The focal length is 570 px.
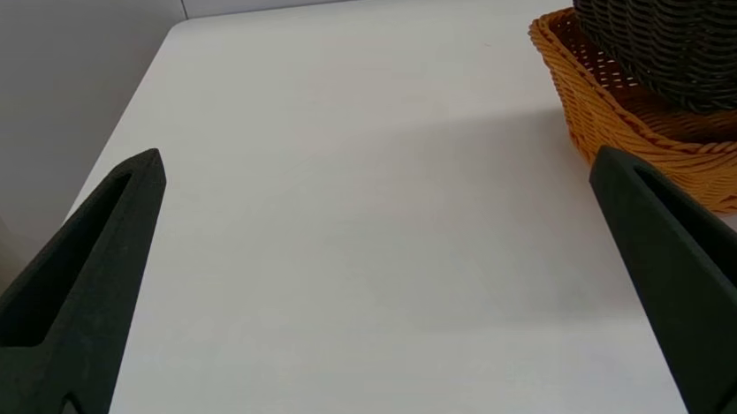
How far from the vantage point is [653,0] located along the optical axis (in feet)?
1.080

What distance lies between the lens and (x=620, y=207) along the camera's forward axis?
11.3 centimetres

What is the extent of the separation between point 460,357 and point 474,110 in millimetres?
249

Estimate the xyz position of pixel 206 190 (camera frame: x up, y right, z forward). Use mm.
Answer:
(14, -130, 449)

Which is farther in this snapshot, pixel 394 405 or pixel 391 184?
pixel 391 184

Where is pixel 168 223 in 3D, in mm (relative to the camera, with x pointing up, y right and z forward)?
(-13, -151, 425)

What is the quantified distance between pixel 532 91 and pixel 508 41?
0.094 meters

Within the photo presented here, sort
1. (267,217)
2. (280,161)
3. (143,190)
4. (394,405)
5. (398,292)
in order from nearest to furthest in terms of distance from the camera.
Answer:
(143,190), (394,405), (398,292), (267,217), (280,161)

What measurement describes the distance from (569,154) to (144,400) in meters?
0.351

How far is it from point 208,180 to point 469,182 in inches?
8.21

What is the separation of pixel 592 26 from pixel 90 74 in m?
0.604

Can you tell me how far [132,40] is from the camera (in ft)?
2.266

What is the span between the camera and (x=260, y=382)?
1.074ft

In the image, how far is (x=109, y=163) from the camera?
0.481m

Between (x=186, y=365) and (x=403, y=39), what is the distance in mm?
412

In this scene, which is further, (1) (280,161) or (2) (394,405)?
(1) (280,161)

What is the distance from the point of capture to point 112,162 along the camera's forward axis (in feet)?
1.584

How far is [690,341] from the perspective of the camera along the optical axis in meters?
0.091

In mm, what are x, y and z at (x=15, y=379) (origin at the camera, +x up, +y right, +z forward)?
(-21, -43, 68)

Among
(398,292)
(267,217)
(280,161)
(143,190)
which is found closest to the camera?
(143,190)

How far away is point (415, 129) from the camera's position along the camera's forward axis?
1.619 ft

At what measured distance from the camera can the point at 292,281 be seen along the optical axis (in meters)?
0.379

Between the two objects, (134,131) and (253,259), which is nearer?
(253,259)
